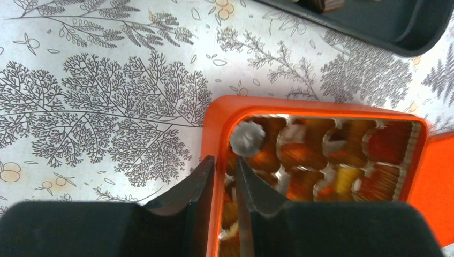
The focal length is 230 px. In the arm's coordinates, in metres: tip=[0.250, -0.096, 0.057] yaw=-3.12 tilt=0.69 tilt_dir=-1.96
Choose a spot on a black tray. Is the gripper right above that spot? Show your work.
Black tray: at (401, 25)
Spot straight below the gripper: (224, 159)
Error right in the image ≈ 0.197 m
Error up in the image ≈ 0.101 m
Image right, in the arm's axes = (cos(yaw), sin(yaw)) = (cos(-3.12), sin(-3.12)) = (-1.000, -0.022)
Image up, in the arm's axes = (-sin(yaw), cos(yaw)) = (0.022, -1.000)
Move = error right × image right + error up × image up = 0.197 × (-1.000, -0.022) + 0.101 × (0.022, -1.000) = (-0.195, -0.105) m
Goal = tip + move = (0.250, -0.096) + (-0.195, -0.105) = (0.055, -0.201) m
Distance to move = √((-0.195)² + (-0.105)²) = 0.221 m
Lined up (within 0.02 m)? 0.221 ≥ 0.02, so no
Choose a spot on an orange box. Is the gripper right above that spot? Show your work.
Orange box: at (428, 188)
Spot straight below the gripper: (224, 159)
Error right in the image ≈ 0.294 m
Error up in the image ≈ -0.092 m
Image right, in the arm's axes = (cos(yaw), sin(yaw)) = (cos(-3.12), sin(-3.12)) = (-1.000, -0.022)
Image up, in the arm's axes = (-sin(yaw), cos(yaw)) = (0.022, -1.000)
Move = error right × image right + error up × image up = 0.294 × (-1.000, -0.022) + (-0.092) × (0.022, -1.000) = (-0.296, 0.086) m
Goal = tip + move = (0.250, -0.096) + (-0.296, 0.086) = (-0.046, -0.010) m
Distance to move = √((-0.296)² + 0.086²) = 0.308 m
Lined up (within 0.02 m)? 0.308 ≥ 0.02, so no
